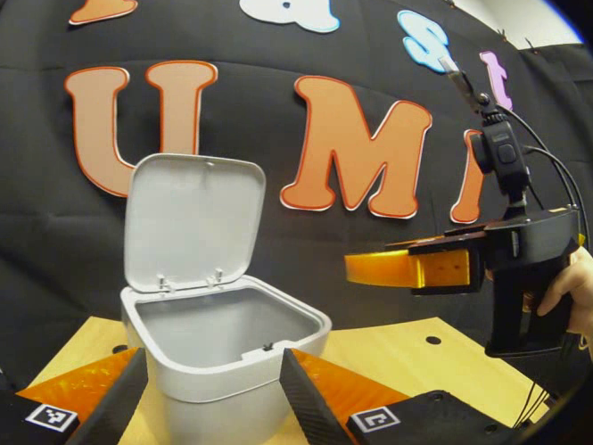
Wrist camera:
Along the camera's viewing axis, pixel x=355, y=66 is 56.1 cm out.
Measured point to point, pixel x=355, y=66 and pixel x=57, y=70 are 66.5 cm apart.
The z-distance from the camera to pixel x=157, y=117 is 46.7 cm.
